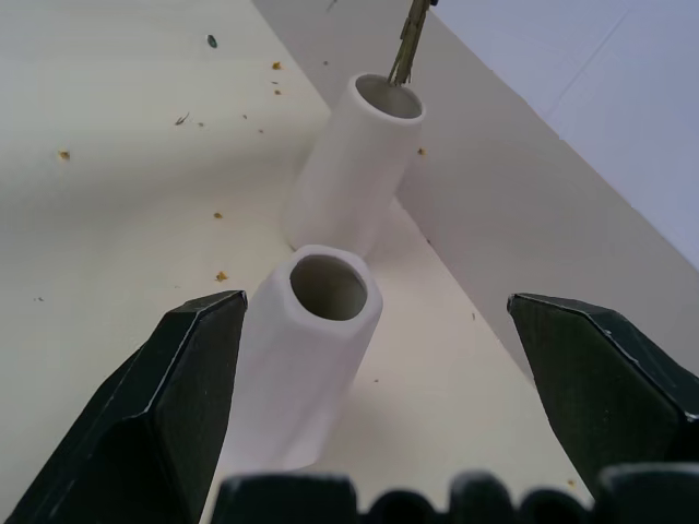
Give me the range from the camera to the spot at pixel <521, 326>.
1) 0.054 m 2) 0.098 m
2
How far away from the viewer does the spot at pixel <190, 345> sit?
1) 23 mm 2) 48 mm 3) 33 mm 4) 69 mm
4
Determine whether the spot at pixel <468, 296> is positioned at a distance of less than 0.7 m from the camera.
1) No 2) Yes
2
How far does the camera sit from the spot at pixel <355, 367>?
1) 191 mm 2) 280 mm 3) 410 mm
1
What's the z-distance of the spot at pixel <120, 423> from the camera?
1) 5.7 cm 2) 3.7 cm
1
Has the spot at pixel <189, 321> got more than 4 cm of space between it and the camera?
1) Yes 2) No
1
